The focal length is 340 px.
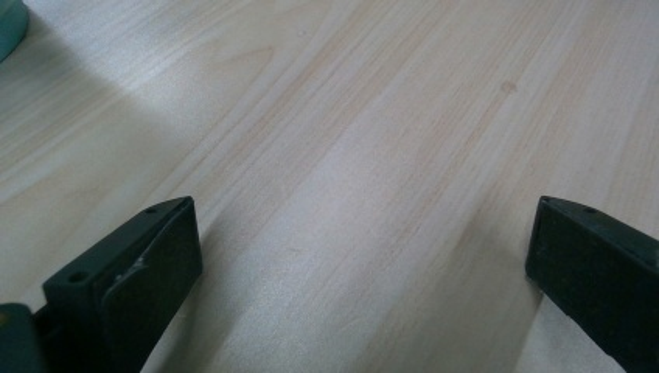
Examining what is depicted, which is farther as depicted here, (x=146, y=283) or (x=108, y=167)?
(x=108, y=167)

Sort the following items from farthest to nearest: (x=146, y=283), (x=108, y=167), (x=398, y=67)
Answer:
1. (x=398, y=67)
2. (x=108, y=167)
3. (x=146, y=283)

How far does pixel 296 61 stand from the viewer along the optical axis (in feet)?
0.44

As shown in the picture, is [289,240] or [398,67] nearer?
[289,240]

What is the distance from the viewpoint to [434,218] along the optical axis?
0.10 metres

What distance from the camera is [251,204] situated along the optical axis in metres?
0.11

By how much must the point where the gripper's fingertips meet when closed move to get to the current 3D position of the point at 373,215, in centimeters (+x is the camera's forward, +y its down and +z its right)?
(-0.8, 0.1, 0.4)

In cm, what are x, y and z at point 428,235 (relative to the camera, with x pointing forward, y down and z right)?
(10.2, 1.5, 3.0)

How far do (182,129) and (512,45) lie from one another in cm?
13.5

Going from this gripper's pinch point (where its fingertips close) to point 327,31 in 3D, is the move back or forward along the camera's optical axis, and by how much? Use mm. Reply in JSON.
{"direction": "forward", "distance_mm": 29}

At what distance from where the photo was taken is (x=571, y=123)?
12.1cm

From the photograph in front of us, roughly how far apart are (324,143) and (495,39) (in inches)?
3.49

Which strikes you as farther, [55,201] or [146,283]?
[55,201]

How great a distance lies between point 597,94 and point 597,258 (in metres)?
0.09

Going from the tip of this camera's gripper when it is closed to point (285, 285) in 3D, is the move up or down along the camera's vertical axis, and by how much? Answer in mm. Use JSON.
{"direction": "down", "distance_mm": 20}

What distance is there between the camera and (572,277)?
0.07 metres

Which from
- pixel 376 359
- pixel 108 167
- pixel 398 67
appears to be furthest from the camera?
pixel 398 67

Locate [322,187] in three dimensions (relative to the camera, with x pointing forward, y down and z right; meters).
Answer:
(0.109, 0.000, -0.002)

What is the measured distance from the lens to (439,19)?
0.15m

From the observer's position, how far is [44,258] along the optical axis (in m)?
0.10

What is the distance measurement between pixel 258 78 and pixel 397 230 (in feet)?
0.26

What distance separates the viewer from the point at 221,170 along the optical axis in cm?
11.2

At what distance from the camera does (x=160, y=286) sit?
0.07 metres

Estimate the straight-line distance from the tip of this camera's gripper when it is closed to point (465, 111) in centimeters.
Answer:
5.4

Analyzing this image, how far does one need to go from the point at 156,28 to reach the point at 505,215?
0.507 feet

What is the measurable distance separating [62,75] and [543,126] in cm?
18.2

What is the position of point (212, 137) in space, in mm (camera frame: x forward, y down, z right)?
(118, -17, -41)
